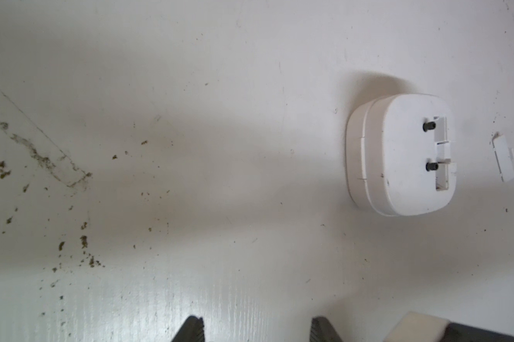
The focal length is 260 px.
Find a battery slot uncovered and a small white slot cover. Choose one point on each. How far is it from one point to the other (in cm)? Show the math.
Battery slot uncovered: at (443, 178), depth ≈ 21.7 cm
Small white slot cover: at (503, 157), depth ≈ 32.2 cm
Difference across the image ≈ 15.3 cm
Depth difference = 32.2 − 21.7 = 10.5 cm
Straight-line distance = √(difference across the image² + depth difference²) = √(15.3² + 10.5²) = 18.6 cm
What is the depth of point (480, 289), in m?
0.31
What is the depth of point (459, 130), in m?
0.28
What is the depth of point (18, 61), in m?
0.13
